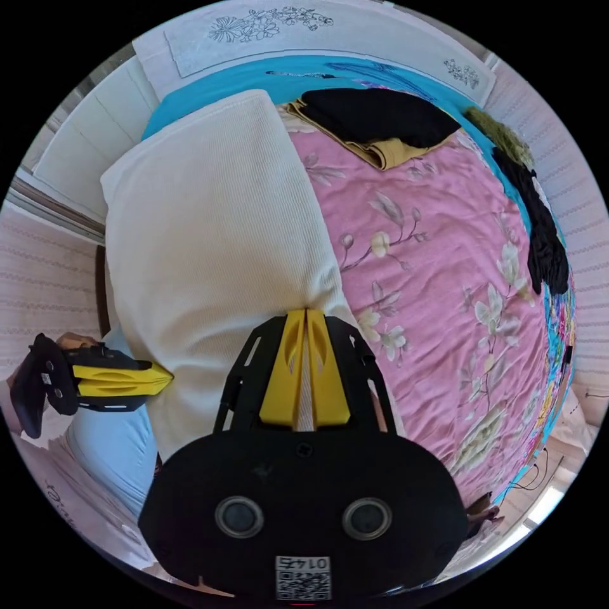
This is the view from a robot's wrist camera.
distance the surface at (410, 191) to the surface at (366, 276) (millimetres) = 135
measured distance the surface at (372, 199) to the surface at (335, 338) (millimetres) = 163
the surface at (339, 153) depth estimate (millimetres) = 170
